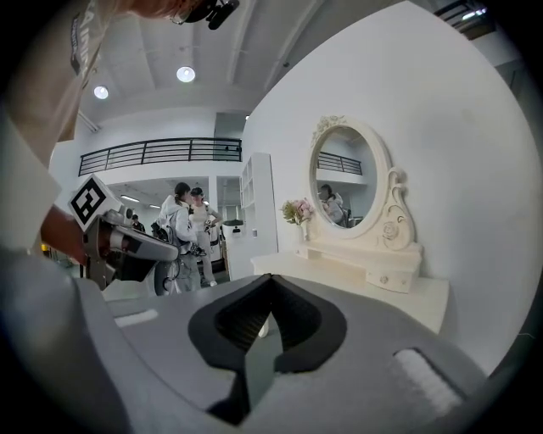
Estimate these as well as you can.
[INFO] less depth (pixel 310,160 vs pixel 234,106): pixel 310,160
[INFO] farthest of pixel 226,125 and pixel 339,253: pixel 226,125
[INFO] farther from camera (pixel 328,267 vs pixel 382,249): pixel 328,267
[INFO] camera-to-pixel 378,164 distance (cm): 34
[INFO] measured distance pixel 226,125 to pixel 339,253 (cm): 436
[INFO] Distance (pixel 378,164, pixel 234,106) (cm): 417
